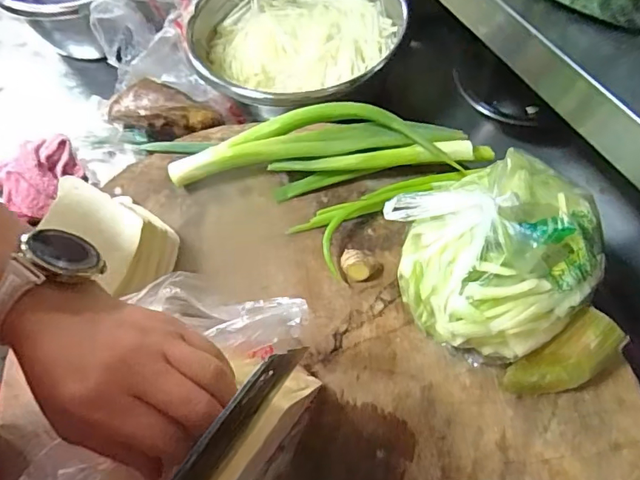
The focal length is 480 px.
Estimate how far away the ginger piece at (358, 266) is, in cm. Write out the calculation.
Edge pixels: (340, 265), (381, 265)
True size ≈ 3.4 cm
Size in pixels = 381 − 340 = 41 px
Distance from the camera = focal length × true size / size in pixels = 480 × 3.4 / 41 = 39.8 cm
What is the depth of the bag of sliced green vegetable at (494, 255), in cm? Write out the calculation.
Edge pixels: (402, 299), (599, 216)
True size ≈ 15.9 cm
Size in pixels = √((599 − 402)² + (299 − 216)²) = 214 px
Distance from the camera = focal length × true size / size in pixels = 480 × 15.9 / 214 = 35.7 cm
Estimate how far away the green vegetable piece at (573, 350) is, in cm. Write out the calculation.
Edge pixels: (515, 394), (612, 320)
True size ≈ 8.4 cm
Size in pixels = √((612 − 515)² + (394 − 320)²) = 122 px
Distance from the camera = focal length × true size / size in pixels = 480 × 8.4 / 122 = 33.0 cm
